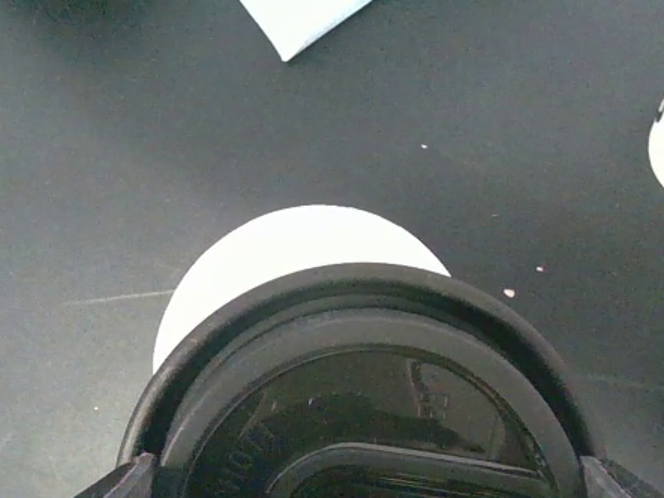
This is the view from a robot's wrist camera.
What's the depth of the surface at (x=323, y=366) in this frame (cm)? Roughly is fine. 9 cm, roughly.
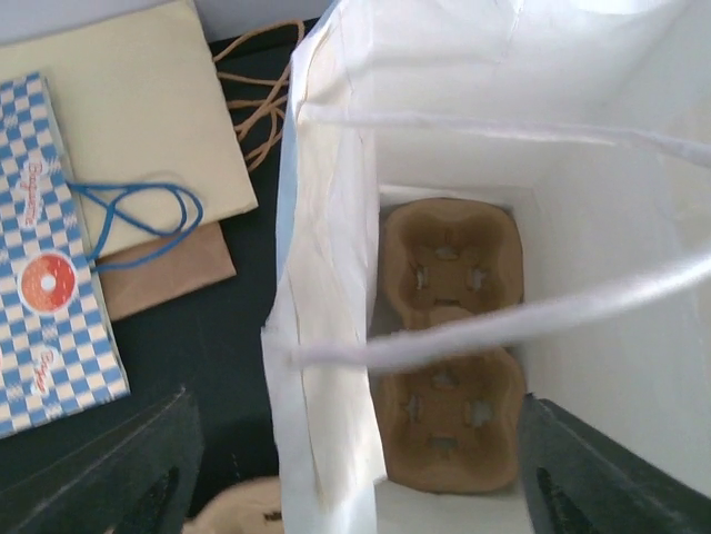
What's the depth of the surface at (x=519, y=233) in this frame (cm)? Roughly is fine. 34 cm, roughly.
